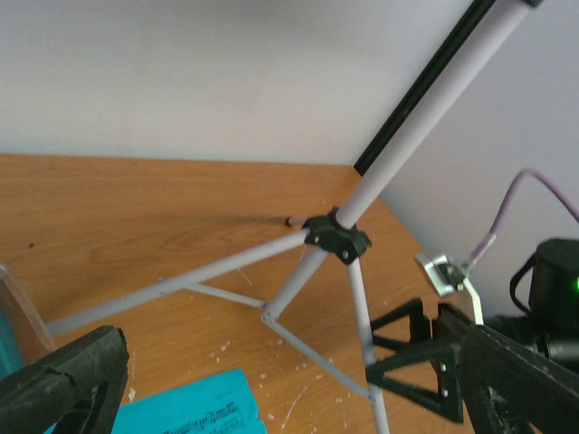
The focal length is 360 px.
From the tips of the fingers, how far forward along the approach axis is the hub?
215 mm
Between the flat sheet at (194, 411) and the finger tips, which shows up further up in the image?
The finger tips
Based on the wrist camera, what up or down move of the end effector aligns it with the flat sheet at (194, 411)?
Down by 271 mm
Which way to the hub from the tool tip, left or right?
Right
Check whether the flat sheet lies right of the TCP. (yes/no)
No
